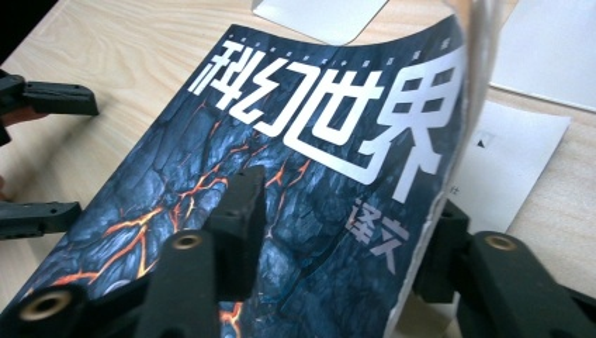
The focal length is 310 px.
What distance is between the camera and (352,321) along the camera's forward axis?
83 mm

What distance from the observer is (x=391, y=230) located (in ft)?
0.279

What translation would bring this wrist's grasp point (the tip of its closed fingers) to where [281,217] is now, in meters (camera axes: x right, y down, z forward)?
(-0.015, 0.009, 0.001)

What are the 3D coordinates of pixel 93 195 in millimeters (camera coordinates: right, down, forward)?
(-136, 17, 203)

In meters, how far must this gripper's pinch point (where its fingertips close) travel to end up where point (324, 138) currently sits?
0.024

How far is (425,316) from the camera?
101 millimetres

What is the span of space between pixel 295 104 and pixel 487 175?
88 millimetres

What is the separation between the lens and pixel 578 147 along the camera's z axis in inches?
4.12

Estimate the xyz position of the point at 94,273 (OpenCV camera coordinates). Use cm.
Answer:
(-10.6, 5.5, 16.0)

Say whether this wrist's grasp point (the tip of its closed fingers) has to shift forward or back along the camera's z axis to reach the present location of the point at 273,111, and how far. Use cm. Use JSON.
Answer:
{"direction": "forward", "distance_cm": 4.5}

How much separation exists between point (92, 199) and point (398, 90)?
20.2 centimetres

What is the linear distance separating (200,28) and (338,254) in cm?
20.9

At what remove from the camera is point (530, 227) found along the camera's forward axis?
10.1cm

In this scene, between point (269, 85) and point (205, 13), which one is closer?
point (269, 85)

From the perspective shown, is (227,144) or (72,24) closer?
(227,144)

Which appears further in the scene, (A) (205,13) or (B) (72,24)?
(B) (72,24)

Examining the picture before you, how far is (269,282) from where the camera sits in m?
0.111

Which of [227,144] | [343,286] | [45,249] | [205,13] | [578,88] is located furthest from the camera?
[205,13]

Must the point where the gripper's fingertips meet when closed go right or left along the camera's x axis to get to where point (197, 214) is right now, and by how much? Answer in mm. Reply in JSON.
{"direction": "left", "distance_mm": 56}

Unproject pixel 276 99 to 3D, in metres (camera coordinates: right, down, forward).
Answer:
(-0.011, -0.037, 0.161)

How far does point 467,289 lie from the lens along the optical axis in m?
0.066

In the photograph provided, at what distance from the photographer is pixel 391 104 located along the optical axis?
0.358ft

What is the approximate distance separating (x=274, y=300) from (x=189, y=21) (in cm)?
22.2

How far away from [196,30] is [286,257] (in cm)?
20.2

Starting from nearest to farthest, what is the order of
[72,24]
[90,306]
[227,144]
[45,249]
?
[90,306] < [227,144] < [45,249] < [72,24]

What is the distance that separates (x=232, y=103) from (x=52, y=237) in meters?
0.148

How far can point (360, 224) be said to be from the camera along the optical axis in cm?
9.3
